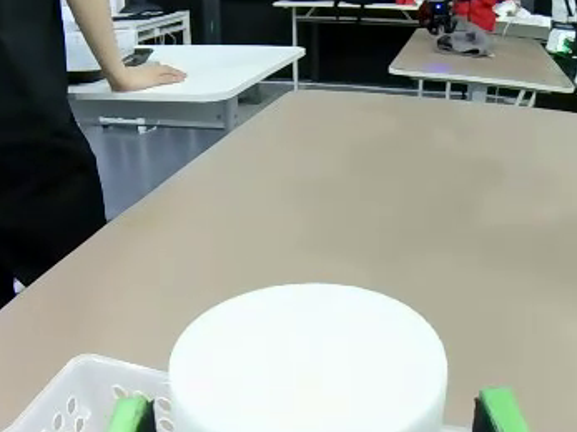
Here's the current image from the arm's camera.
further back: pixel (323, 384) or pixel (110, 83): pixel (110, 83)
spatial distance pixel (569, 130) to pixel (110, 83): 0.86 m
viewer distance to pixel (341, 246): 0.53 m
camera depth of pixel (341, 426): 0.10 m
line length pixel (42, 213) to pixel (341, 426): 0.95 m
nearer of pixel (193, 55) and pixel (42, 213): pixel (42, 213)
